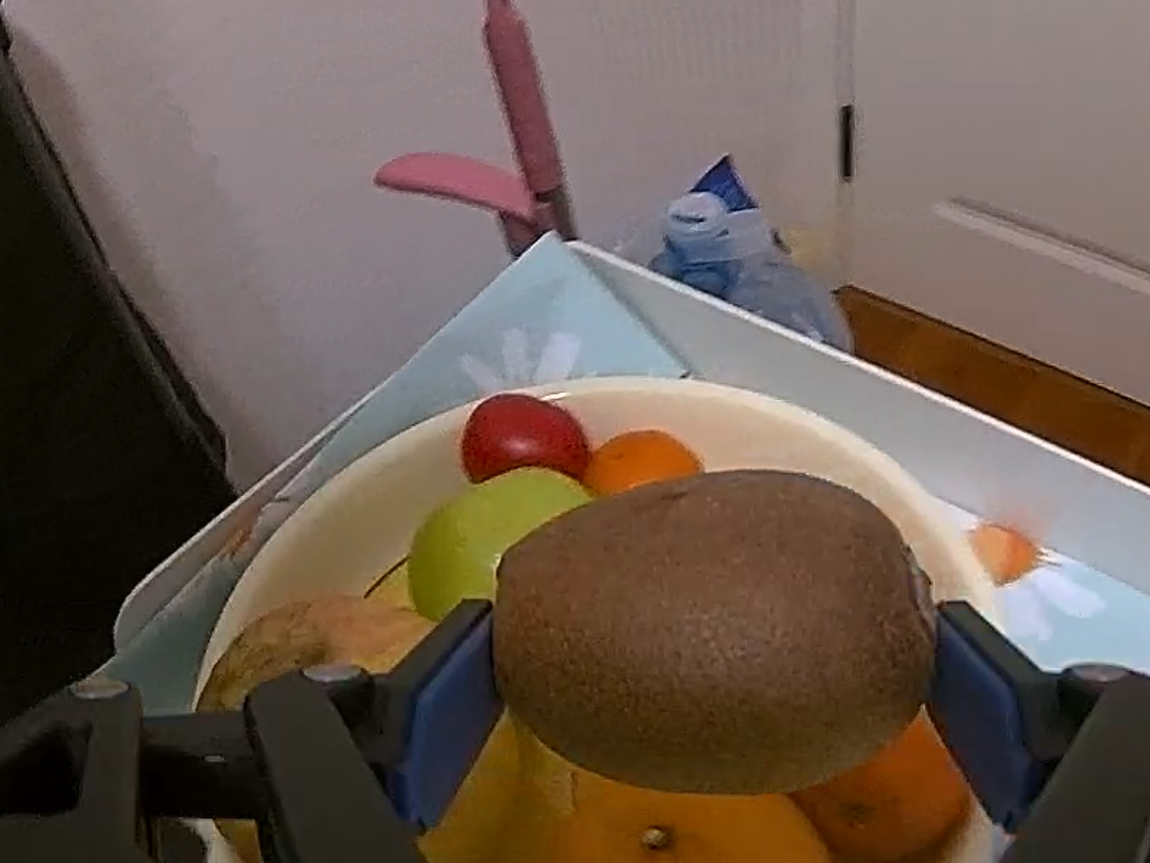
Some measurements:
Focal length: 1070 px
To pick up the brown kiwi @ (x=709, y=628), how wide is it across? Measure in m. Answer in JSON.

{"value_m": 0.055}

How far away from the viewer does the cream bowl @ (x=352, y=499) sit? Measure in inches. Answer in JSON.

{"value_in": 11.7}

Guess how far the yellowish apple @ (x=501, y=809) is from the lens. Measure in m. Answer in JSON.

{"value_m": 0.211}

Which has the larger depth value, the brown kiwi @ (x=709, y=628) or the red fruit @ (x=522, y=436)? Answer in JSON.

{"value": "red fruit"}

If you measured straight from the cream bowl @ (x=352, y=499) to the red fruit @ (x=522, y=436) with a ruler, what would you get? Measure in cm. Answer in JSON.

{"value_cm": 5.7}

